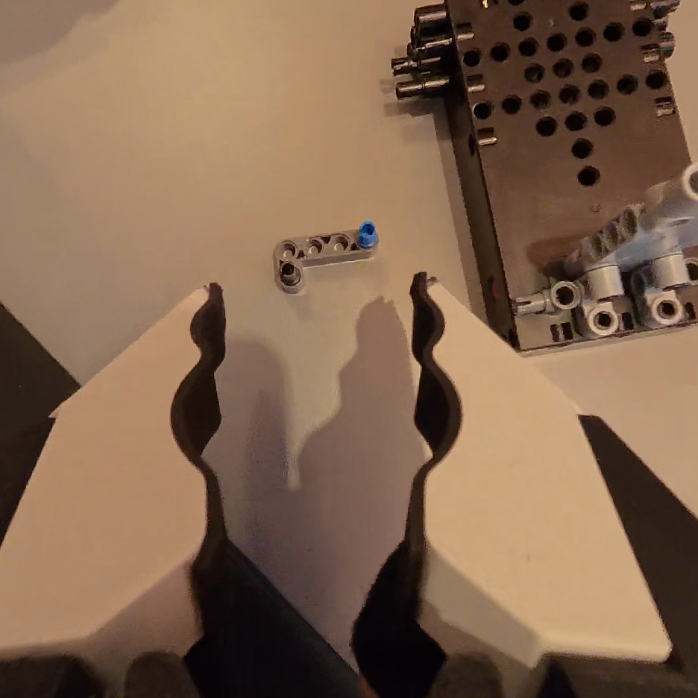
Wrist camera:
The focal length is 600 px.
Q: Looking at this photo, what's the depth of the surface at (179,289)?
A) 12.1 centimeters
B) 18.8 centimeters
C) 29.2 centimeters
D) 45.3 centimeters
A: B
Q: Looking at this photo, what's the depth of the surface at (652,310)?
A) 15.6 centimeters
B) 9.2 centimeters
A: A
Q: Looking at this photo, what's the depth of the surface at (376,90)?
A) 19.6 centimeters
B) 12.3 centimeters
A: A
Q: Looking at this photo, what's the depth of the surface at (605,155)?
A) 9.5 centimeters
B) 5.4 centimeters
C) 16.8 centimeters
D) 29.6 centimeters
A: C
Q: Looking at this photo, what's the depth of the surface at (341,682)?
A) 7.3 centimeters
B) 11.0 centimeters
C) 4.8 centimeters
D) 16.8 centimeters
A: D
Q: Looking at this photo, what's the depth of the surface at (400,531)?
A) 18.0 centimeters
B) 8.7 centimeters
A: A
